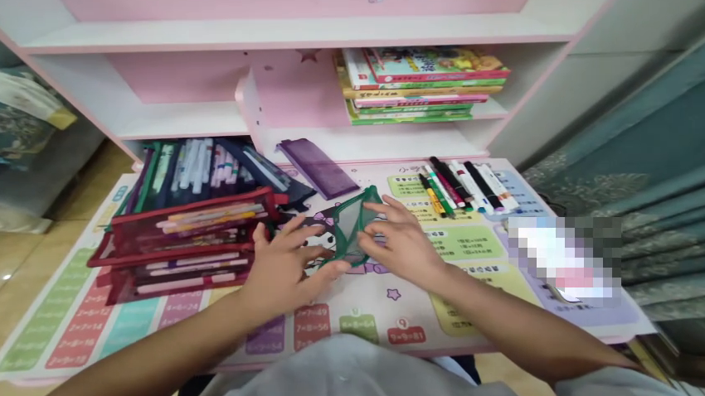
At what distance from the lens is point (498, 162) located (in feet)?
1.911

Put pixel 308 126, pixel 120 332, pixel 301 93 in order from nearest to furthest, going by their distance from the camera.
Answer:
1. pixel 120 332
2. pixel 301 93
3. pixel 308 126

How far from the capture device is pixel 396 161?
0.561 m

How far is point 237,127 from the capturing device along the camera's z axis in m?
0.452

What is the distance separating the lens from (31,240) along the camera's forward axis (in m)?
0.989

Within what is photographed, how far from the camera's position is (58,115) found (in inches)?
34.17

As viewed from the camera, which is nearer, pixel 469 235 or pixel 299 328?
pixel 299 328

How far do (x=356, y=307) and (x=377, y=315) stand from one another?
29mm

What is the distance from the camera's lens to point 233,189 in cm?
43.2

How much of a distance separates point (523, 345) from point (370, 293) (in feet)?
0.566

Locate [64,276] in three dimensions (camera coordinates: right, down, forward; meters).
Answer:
(-0.423, 0.154, 0.347)

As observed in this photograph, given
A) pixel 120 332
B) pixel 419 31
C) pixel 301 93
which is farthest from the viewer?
pixel 301 93

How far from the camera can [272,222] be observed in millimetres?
410

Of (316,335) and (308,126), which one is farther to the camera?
(308,126)

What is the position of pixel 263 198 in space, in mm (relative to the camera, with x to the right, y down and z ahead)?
(-145, 0, 404)

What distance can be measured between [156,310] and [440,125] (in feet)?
2.338

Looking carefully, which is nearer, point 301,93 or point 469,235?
point 469,235

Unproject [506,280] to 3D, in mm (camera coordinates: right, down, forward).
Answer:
(223, 158, 426)

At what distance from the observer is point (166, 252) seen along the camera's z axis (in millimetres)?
345

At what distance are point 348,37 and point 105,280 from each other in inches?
24.00

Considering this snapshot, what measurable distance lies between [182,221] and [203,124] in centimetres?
26.3

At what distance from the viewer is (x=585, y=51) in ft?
2.524

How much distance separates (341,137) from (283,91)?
18.2cm
